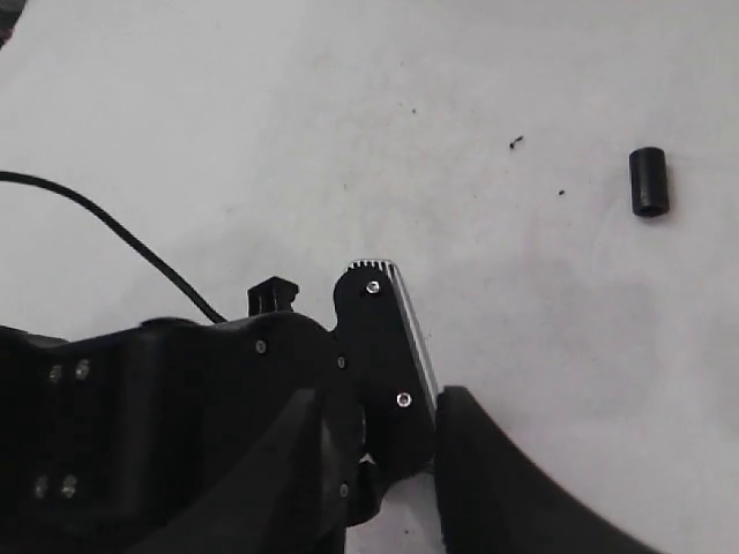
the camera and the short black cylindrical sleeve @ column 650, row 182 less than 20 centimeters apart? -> no
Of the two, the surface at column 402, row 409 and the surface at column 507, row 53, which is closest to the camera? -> the surface at column 402, row 409
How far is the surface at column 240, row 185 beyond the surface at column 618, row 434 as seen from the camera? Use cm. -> 14.1 centimeters
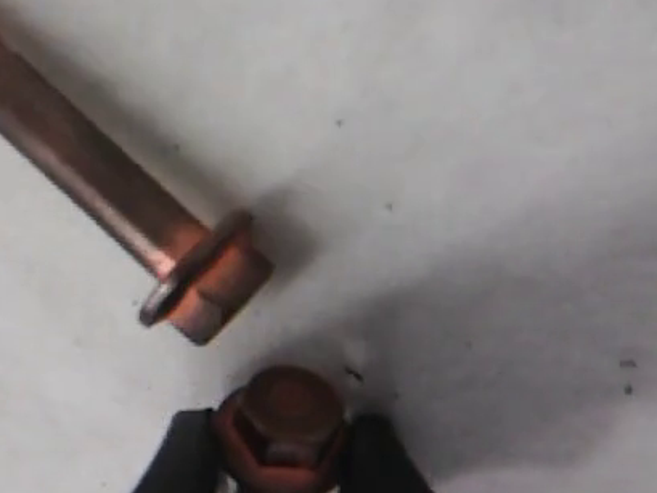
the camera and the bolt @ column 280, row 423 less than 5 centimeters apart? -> no
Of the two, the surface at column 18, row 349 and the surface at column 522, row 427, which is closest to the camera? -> the surface at column 522, row 427
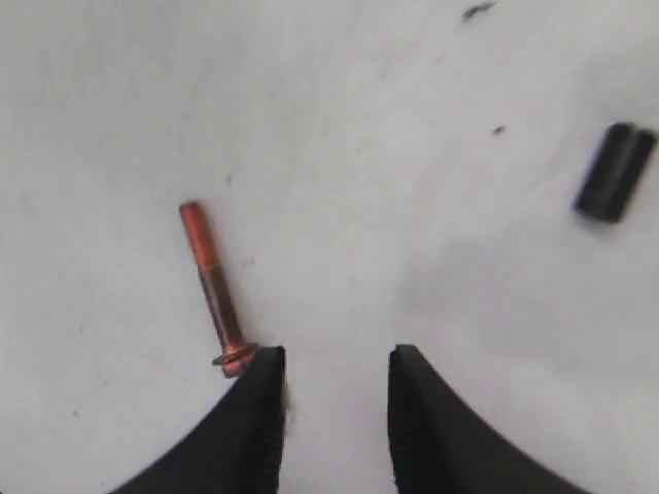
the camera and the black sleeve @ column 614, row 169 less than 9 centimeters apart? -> no
